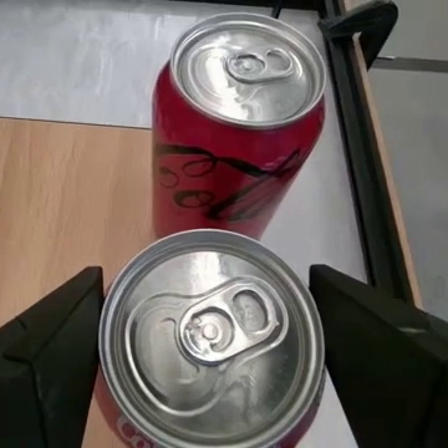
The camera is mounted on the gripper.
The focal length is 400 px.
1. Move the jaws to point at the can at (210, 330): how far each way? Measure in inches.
right by 0.0 in, down by 0.1 in
